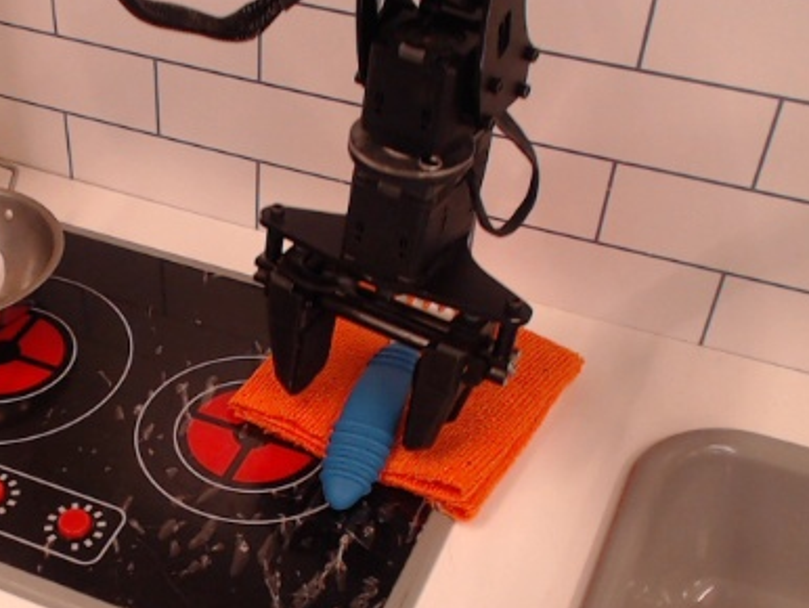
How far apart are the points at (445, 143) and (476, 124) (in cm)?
1.1
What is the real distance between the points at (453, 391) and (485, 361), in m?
0.014
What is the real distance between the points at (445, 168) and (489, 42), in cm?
4.1
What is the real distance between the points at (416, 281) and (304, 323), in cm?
5.2
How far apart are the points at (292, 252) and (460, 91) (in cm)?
9.3
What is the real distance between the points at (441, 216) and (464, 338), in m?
0.041
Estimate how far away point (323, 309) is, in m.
0.460
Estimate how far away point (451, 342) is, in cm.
42.7
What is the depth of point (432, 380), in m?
0.435
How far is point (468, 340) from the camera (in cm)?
42.7
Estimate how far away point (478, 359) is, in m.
0.431
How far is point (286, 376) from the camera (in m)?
0.478
